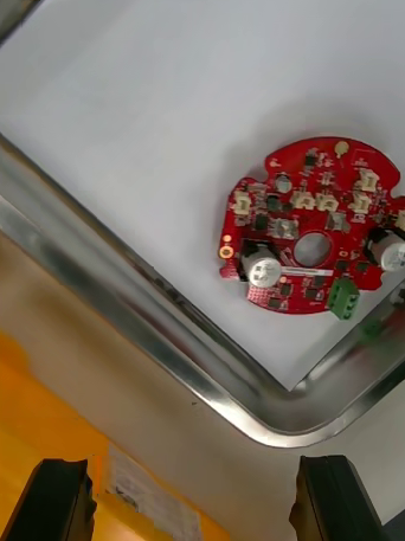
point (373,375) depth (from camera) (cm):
23.2
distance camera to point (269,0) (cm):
19.0
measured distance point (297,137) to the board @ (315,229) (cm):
4.3
